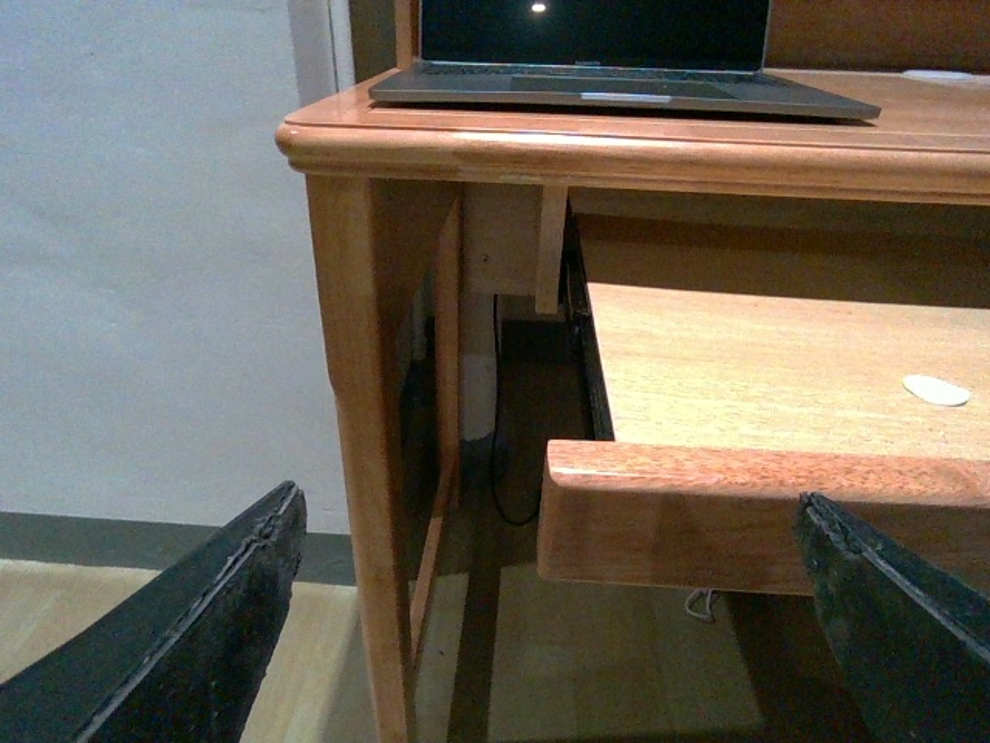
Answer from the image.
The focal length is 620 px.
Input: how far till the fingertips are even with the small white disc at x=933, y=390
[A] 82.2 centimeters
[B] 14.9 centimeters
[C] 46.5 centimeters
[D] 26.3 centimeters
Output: [B] 14.9 centimeters
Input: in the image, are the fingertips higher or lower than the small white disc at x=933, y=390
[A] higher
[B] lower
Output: [B] lower
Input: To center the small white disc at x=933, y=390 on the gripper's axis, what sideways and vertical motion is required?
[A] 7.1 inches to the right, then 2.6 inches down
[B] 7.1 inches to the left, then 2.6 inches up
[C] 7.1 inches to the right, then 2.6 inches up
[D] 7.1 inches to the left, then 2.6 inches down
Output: [A] 7.1 inches to the right, then 2.6 inches down
